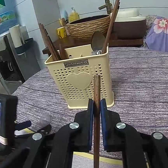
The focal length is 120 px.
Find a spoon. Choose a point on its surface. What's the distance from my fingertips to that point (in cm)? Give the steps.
Where the fingertips would meet: at (97, 105), depth ≈ 12.9 cm
Spoon: at (97, 44), depth ≈ 28.2 cm
Forward = object depth − fingertip depth = 28.2 − 12.9 = 15.3 cm
Right of the fingertips ≈ 0.1 cm
Down from the fingertips ≈ -10.2 cm
Straight-line distance = √(forward² + right² + down²) = √(15.3² + 0.1² + (-10.2)²) = 18.4 cm
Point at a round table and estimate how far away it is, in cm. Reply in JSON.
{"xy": [164, 92], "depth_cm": 30.7}
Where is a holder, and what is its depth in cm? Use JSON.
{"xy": [80, 80], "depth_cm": 26.9}
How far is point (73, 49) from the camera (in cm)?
30.2
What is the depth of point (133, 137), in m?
0.06
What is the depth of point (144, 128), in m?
0.23
